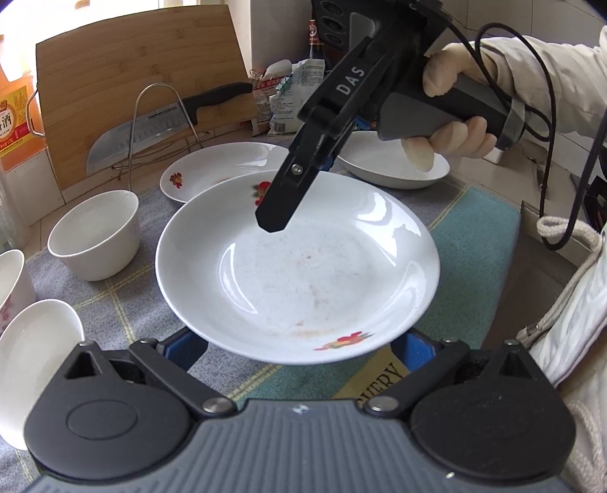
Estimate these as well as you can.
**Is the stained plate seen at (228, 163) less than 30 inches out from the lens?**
yes

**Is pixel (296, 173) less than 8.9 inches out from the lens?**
yes

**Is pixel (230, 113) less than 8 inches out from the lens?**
no

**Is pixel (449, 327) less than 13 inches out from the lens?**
yes

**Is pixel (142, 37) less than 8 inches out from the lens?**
no

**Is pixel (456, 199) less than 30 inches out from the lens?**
yes

